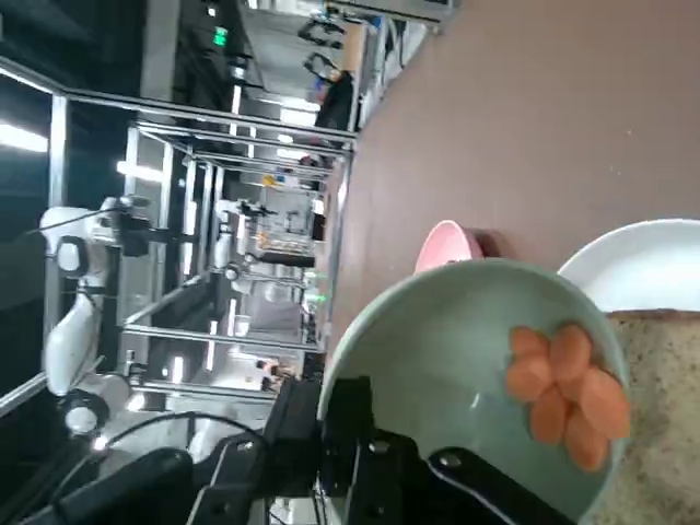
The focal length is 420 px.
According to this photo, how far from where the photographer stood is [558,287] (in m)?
0.146

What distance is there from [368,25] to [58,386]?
203.2 centimetres

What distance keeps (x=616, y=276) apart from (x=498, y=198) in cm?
17.9

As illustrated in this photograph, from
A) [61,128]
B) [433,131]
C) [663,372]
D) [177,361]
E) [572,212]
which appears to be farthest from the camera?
[177,361]

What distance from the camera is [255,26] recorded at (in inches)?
191.09

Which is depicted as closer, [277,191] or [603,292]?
[603,292]

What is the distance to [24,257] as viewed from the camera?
3.291m

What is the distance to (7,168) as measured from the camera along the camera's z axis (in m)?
3.047

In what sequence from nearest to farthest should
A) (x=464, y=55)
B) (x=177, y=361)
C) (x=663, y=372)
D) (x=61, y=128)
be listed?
1. (x=663, y=372)
2. (x=464, y=55)
3. (x=61, y=128)
4. (x=177, y=361)

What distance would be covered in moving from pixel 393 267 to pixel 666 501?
0.629m

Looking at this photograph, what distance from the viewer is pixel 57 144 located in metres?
1.698

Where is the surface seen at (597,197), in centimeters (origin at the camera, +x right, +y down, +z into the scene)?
(14.1, -4.0, 24.3)

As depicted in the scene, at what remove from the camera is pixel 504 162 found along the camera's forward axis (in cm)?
37.0

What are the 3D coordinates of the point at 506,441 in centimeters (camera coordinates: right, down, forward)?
(6.3, 7.1, 17.2)

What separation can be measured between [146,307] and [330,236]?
4.615 feet

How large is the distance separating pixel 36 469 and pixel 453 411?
429.1 centimetres

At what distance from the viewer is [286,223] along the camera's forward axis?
15.692 ft

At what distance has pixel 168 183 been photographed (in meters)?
3.709

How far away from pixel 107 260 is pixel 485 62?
1.057 meters

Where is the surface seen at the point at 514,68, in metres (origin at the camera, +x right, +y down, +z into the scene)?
(0.143, -0.176, 0.373)

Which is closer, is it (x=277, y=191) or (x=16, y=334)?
(x=16, y=334)

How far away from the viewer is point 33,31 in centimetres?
327.0
